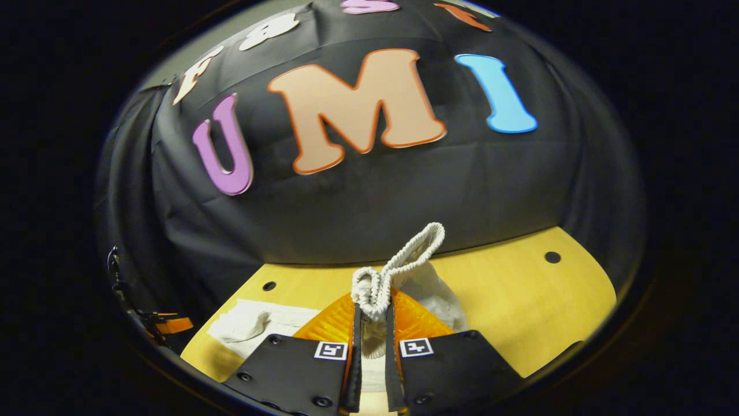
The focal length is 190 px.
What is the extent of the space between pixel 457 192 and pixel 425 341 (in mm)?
387

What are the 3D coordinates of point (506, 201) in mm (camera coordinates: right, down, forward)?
(345, -32, 373)

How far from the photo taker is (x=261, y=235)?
0.504 meters

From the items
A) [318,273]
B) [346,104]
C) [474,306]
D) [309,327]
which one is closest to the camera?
[309,327]

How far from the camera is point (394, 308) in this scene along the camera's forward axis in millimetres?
105

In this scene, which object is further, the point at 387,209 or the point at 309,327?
the point at 387,209

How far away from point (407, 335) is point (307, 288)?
46.0 cm

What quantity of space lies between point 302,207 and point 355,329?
1.333 feet

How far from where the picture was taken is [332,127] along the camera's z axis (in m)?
0.354

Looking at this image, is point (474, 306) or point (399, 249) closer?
point (474, 306)

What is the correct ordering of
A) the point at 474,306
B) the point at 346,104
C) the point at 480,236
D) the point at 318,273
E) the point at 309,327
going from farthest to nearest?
the point at 318,273
the point at 480,236
the point at 346,104
the point at 474,306
the point at 309,327

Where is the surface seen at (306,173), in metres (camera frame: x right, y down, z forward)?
(-0.145, -0.106, 0.403)

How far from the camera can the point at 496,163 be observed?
0.345 metres

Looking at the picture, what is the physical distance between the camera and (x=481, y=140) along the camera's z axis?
333 millimetres

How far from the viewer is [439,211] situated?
41.2cm

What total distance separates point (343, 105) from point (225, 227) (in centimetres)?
56.8

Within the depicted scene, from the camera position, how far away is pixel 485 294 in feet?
0.985

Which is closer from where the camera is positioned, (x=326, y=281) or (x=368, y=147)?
(x=368, y=147)

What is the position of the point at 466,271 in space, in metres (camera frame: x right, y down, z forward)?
(0.236, 0.162, 0.388)

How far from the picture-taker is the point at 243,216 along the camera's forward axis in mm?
472

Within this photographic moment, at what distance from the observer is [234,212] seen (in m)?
0.467

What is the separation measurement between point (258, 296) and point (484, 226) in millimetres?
676

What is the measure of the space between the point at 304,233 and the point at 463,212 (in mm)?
417
